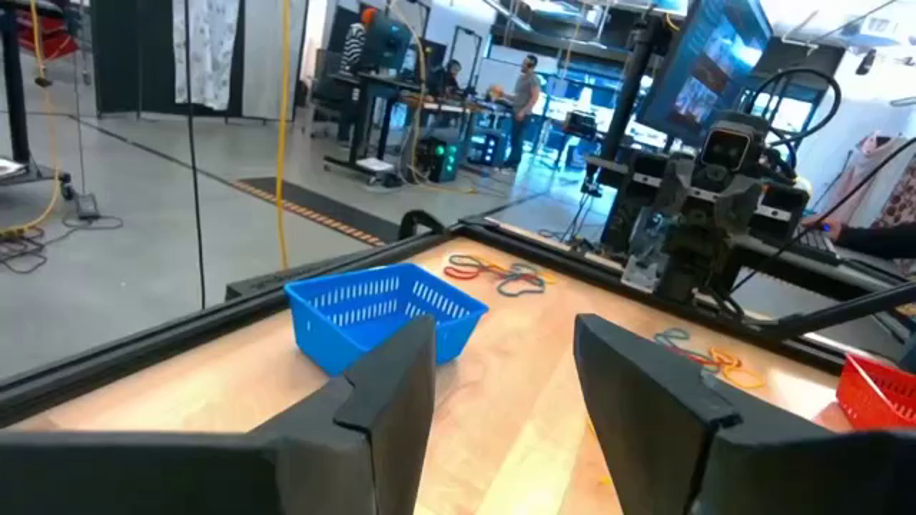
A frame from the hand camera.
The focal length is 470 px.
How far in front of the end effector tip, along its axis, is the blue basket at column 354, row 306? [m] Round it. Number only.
0.31
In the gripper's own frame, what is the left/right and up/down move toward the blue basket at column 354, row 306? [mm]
left: 115, then down: 137
